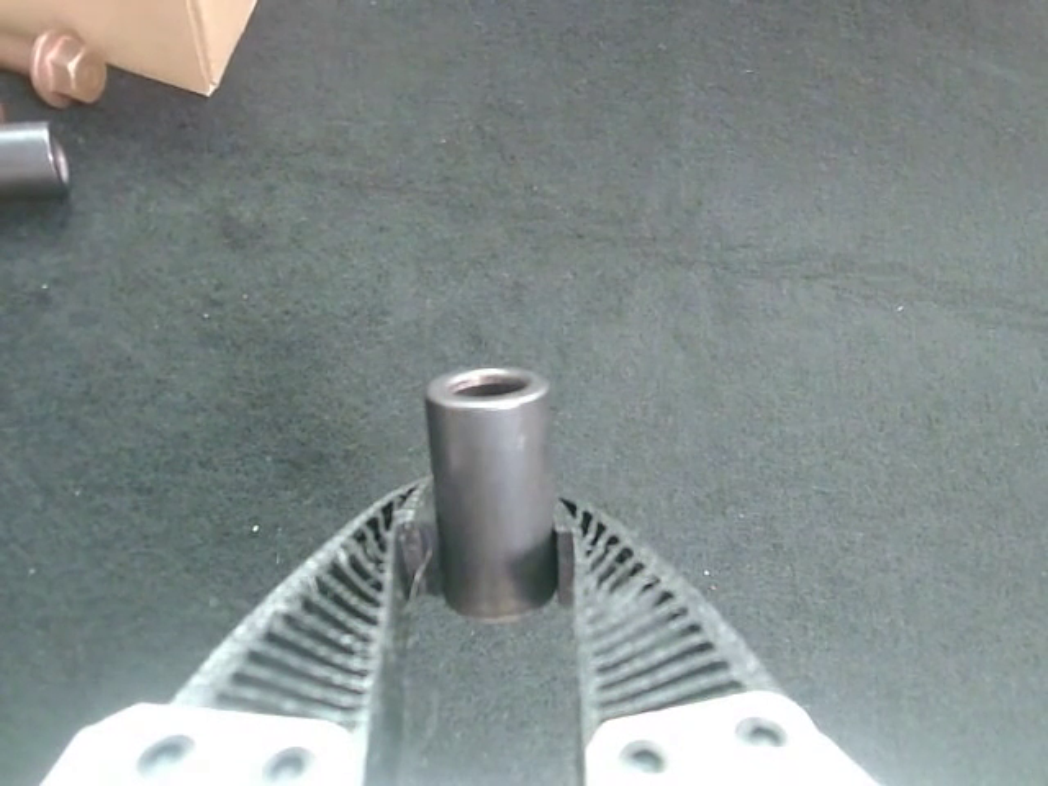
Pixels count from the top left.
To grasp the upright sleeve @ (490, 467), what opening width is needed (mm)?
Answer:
roughly 18 millimeters
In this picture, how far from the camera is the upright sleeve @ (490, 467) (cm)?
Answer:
roughly 11 centimeters
